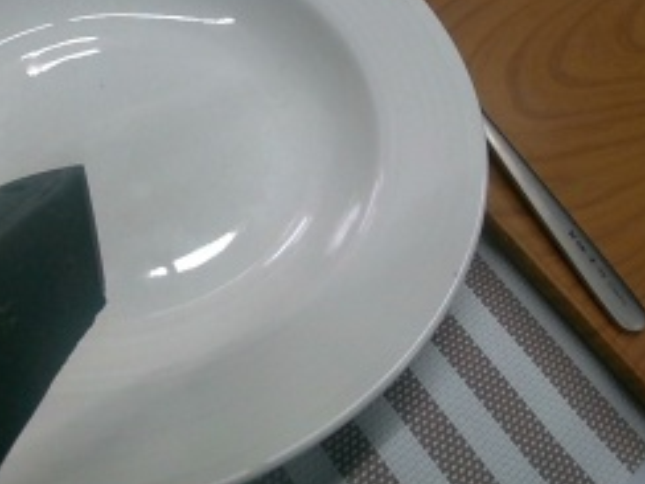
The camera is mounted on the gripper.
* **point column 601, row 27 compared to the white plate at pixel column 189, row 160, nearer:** white plate at pixel column 189, row 160
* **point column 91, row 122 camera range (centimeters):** 18.2
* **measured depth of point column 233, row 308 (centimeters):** 15.7
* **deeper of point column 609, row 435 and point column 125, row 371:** point column 609, row 435
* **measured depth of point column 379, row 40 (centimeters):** 18.7
